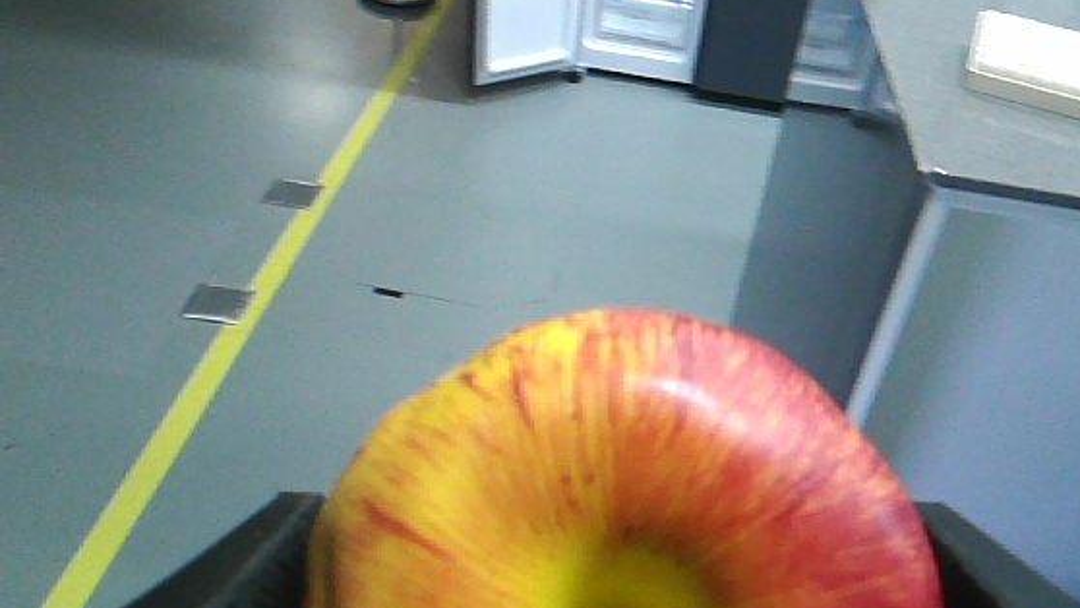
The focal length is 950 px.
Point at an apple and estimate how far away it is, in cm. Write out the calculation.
Pixel: (626, 579)
Opposite edges: (310, 565), (933, 565)
Size in the image = 933 - 310 = 623 px
Actual size ≈ 6.5 cm
Depth = focal length · actual size / size in the image = 950 · 6.5 / 623 = 9.9 cm
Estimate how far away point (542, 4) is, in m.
2.74
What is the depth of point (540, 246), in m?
2.26
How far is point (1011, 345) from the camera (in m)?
1.08
